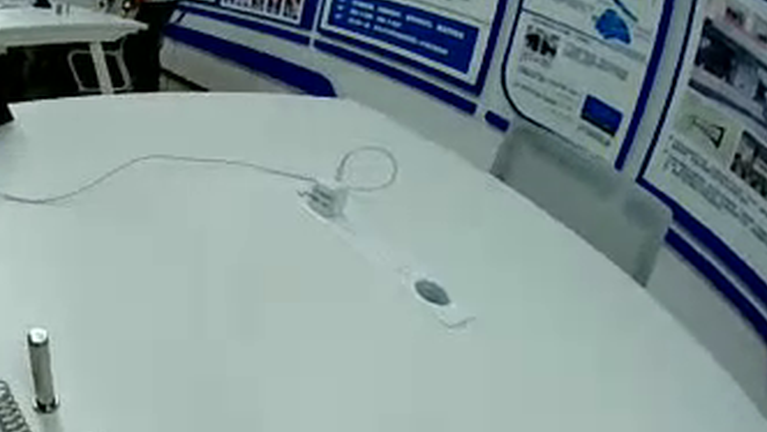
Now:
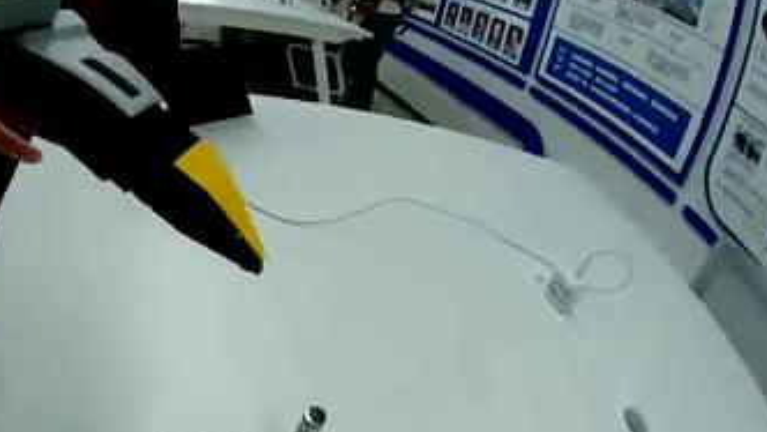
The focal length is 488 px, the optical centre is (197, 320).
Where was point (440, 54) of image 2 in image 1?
[222, 30]
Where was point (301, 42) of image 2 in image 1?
[80, 48]
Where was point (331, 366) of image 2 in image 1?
[76, 308]
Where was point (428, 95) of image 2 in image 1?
[214, 71]
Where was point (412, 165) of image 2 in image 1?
[167, 128]
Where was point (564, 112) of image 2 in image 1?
[351, 56]
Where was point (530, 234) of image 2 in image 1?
[292, 161]
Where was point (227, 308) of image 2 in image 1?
out of view
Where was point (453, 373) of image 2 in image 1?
[204, 288]
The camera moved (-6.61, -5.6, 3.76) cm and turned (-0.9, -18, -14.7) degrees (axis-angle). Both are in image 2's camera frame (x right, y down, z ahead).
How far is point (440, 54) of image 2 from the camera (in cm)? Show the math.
In image 1: (222, 30)
Lens distortion: too large to triangulate
Depth by eye ~ 298.6 cm
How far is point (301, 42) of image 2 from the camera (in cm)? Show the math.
In image 1: (80, 48)
Lens distortion: too large to triangulate
Depth by eye ~ 215.5 cm
